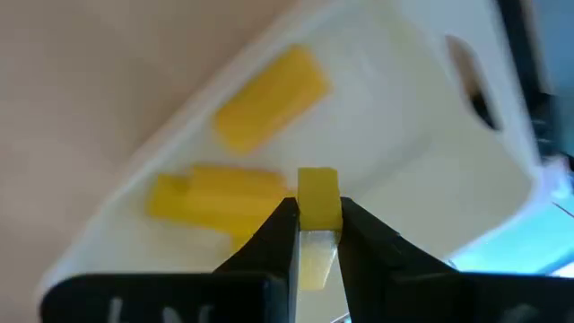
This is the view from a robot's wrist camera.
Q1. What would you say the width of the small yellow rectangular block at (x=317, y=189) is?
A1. 14 mm.

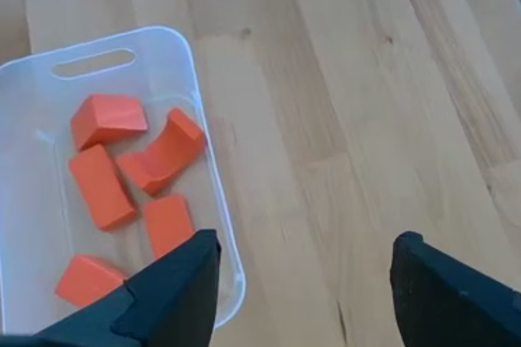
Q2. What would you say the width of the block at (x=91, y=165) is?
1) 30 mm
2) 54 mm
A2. 1

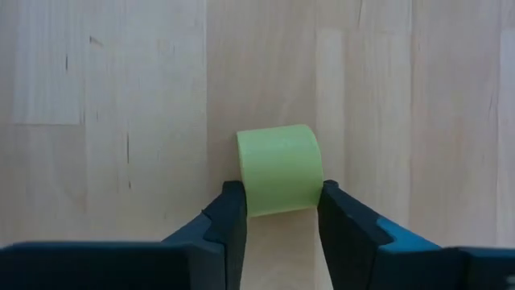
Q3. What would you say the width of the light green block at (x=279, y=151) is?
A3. 30 mm.

